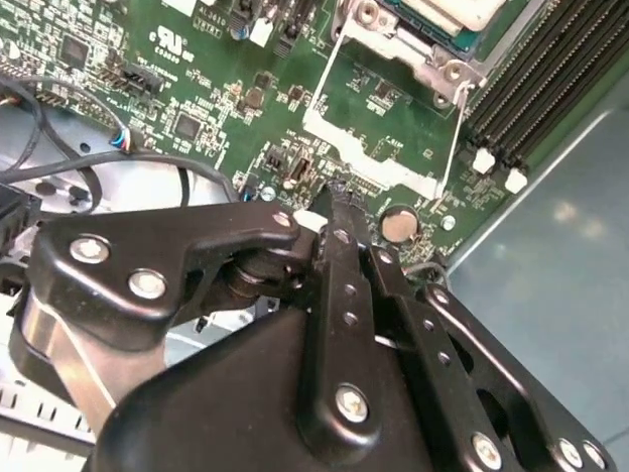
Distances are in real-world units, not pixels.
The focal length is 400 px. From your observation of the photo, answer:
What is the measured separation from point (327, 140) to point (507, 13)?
0.307ft

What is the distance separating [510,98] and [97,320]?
19.0 cm

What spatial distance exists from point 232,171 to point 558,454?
0.585 feet

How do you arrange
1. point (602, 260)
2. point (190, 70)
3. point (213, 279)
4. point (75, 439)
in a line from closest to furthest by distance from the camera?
point (213, 279), point (602, 260), point (190, 70), point (75, 439)

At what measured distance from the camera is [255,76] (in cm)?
18.3

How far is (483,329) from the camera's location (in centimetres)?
11.2

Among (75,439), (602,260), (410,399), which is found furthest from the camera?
(75,439)

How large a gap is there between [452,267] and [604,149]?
9.4 centimetres

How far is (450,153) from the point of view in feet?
0.66

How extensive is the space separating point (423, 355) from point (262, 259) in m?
0.05

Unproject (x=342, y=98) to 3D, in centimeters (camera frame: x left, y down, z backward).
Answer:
(-1.3, -6.5, -18.8)

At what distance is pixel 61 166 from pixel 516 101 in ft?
0.71

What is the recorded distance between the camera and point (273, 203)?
0.12 metres

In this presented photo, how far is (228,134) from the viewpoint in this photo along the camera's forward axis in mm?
200

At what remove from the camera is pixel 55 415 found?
0.20 meters

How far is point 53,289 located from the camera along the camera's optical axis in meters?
0.06

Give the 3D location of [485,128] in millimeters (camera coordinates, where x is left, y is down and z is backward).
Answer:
(-81, -51, -190)

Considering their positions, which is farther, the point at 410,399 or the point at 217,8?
the point at 217,8

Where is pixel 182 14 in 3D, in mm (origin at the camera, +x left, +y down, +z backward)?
(57, -96, -170)

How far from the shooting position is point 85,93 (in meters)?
0.19

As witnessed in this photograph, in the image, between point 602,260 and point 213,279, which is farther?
point 602,260

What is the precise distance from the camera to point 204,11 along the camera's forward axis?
16.9 cm

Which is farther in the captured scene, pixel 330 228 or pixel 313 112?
pixel 313 112
